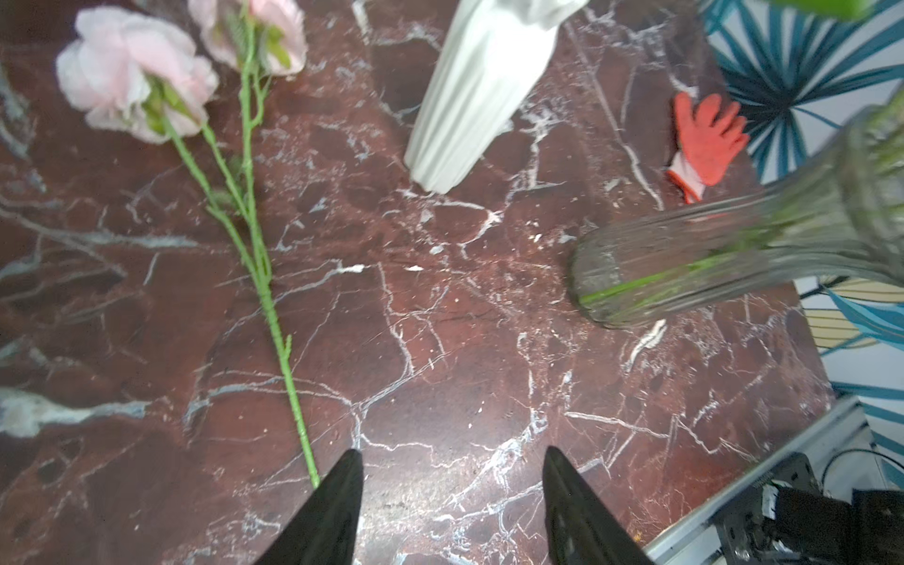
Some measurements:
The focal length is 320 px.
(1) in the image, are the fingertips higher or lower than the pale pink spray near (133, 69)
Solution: The fingertips are lower in the image.
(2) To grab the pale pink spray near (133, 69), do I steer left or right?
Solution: For the pale pink spray near (133, 69), it's left.
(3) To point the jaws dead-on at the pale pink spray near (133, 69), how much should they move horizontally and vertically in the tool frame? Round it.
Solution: It's 0.19m to the left and 0.11m up in the gripper's frame.
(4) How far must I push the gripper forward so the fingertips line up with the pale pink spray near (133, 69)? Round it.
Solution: Approx. 0.16m.
